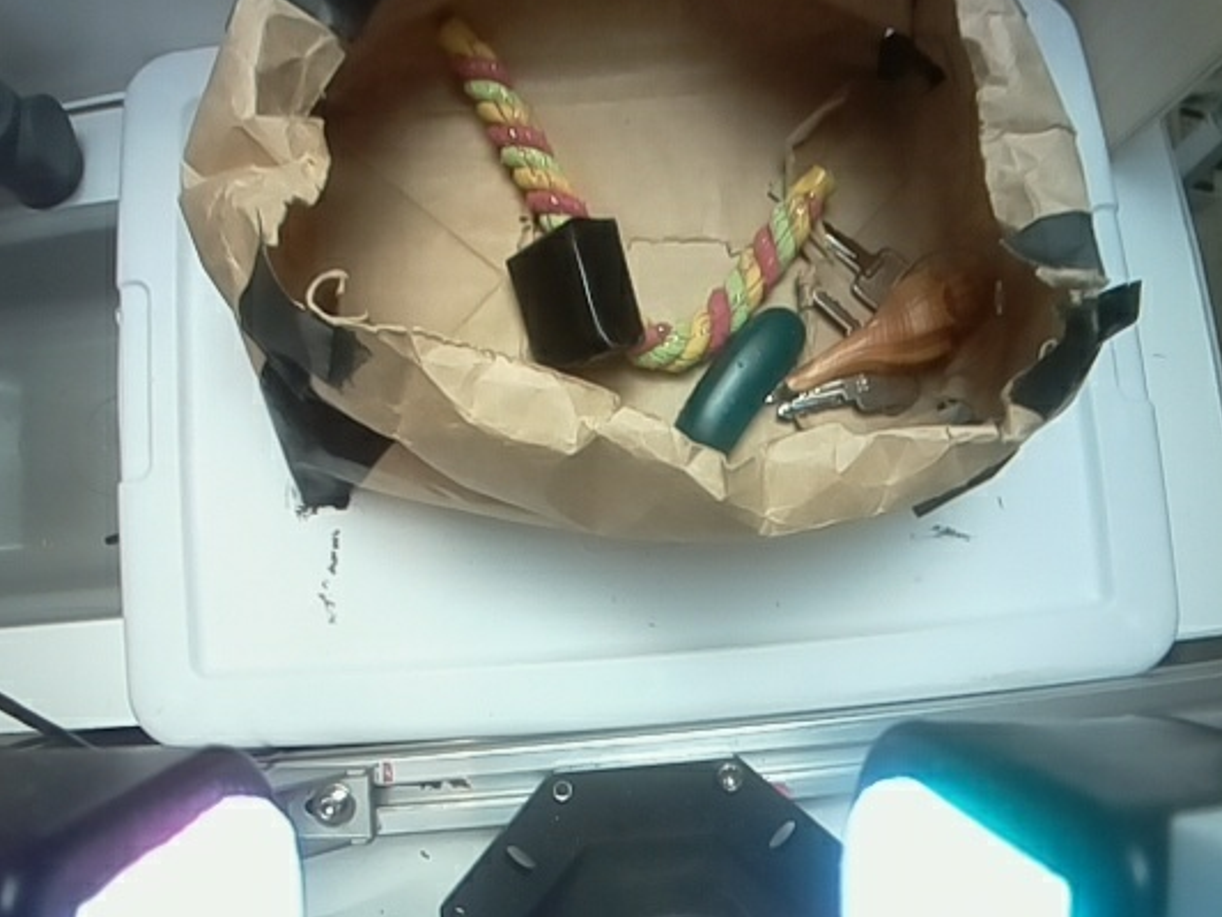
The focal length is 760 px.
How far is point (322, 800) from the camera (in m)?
0.284
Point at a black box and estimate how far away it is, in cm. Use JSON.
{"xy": [577, 286], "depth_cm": 25.7}
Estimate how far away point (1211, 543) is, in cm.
29.7
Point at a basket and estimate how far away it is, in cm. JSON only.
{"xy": [540, 447], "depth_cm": 18.8}
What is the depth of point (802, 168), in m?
0.301
